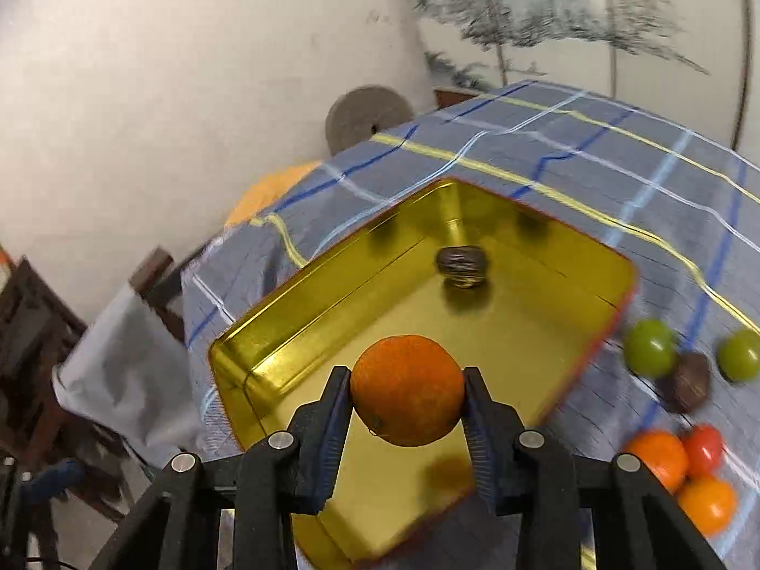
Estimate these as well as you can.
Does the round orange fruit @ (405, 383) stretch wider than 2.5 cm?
yes
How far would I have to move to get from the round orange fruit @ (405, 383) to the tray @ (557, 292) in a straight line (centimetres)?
around 16.9 cm
